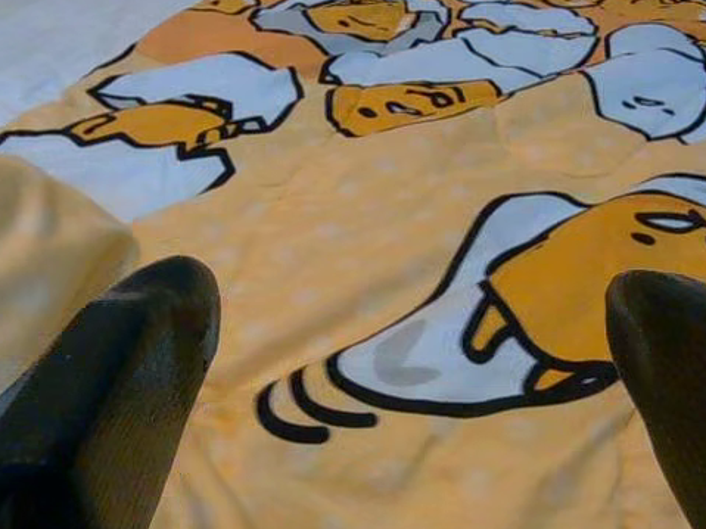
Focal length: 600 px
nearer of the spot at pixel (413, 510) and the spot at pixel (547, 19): the spot at pixel (413, 510)
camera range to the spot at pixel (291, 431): 0.22 meters
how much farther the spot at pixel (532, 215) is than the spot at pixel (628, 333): 0.23 meters
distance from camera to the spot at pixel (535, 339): 0.26 meters
